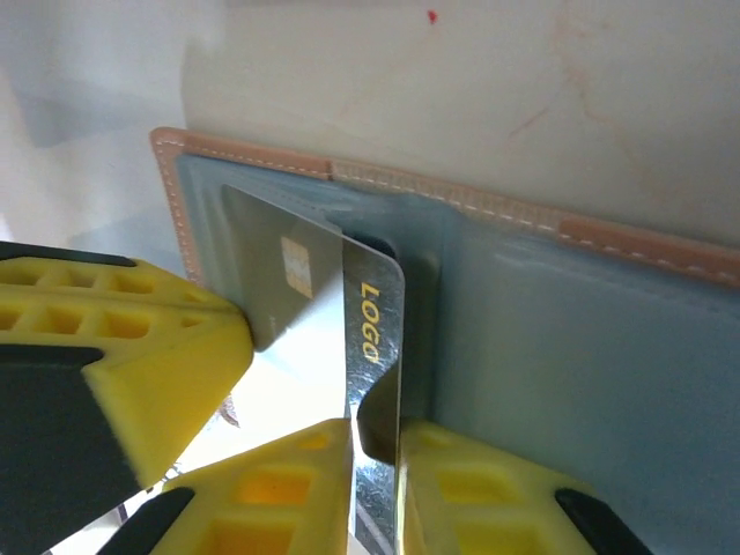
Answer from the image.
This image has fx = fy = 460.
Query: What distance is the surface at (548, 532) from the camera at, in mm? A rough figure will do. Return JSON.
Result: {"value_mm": 55}
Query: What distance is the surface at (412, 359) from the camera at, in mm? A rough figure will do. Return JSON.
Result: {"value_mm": 90}
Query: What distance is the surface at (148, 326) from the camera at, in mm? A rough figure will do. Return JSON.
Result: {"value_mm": 104}
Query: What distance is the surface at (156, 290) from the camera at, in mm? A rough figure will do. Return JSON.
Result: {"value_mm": 117}
